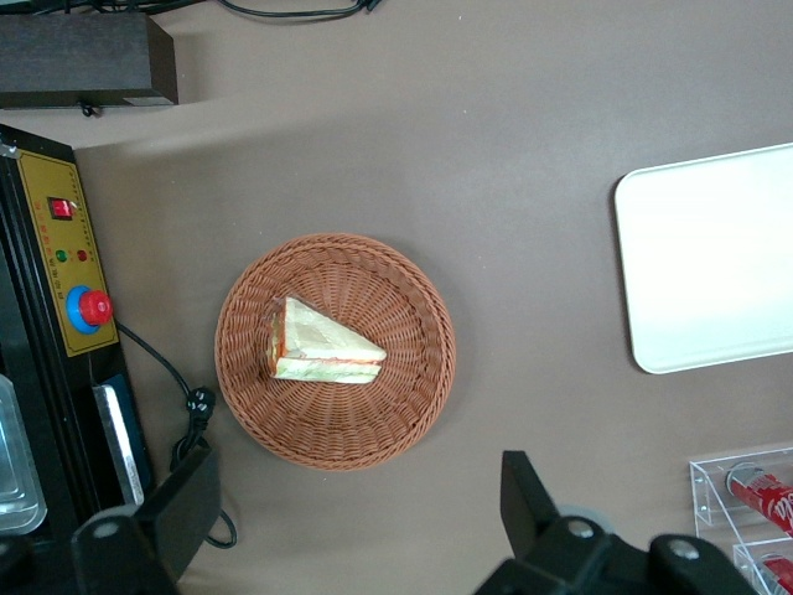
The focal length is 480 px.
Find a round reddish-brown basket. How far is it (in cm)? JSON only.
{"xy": [409, 311], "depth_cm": 61.0}
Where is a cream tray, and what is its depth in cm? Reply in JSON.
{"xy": [719, 260], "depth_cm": 61.4}
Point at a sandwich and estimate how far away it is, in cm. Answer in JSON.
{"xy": [320, 346], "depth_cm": 53.1}
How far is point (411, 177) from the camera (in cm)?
61.1
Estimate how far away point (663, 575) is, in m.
0.091
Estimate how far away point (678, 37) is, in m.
0.587
